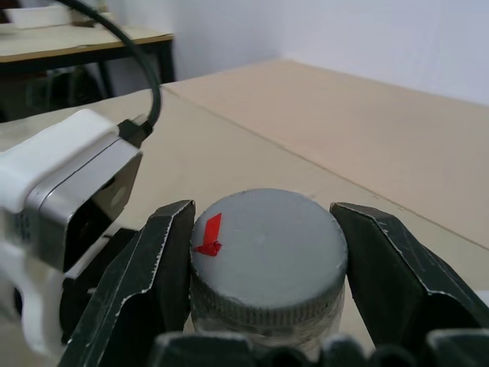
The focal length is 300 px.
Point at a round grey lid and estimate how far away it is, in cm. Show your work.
Position in the image: (277, 259)
Endpoints: (191, 254), (347, 252)
Apparent span = √((347 - 191)² + (254 - 252)²) = 156 px
Actual span ≈ 4.3 cm
Depth = focal length · actual span / apparent span = 300 · 4.3 / 156 = 8.3 cm
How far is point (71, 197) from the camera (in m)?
0.09
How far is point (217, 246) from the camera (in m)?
0.08
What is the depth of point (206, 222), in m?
0.09
